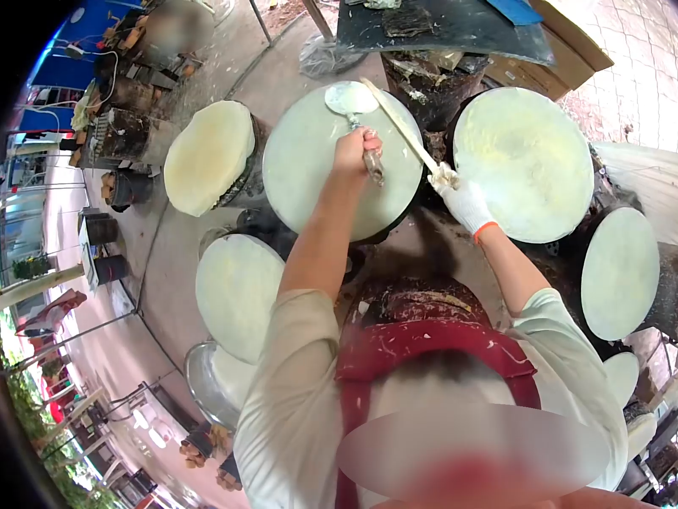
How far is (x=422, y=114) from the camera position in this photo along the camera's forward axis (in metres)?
0.870

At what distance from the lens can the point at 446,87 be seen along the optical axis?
626 mm

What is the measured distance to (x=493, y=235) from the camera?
38.0 cm

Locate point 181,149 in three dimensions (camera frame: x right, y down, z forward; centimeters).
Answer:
(-53.2, -35.1, 70.2)

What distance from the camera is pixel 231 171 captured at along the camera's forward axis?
64.9 centimetres

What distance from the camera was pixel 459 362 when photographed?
0.245 meters

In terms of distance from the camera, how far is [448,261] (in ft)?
4.089

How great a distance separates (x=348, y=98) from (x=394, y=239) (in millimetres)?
867

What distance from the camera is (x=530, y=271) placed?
1.120ft

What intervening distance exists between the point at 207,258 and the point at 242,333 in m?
0.236

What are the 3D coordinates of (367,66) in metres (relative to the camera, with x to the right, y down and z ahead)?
(0.122, -1.104, 1.236)

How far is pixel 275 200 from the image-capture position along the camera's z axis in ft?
2.030

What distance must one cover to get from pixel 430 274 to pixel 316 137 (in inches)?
37.55

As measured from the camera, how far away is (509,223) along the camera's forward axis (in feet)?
1.611

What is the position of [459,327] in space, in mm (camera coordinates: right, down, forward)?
(148, 90, 289)

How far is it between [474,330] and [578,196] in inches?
19.61

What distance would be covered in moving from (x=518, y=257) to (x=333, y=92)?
1.699ft

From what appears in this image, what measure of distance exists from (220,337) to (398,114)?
0.769m
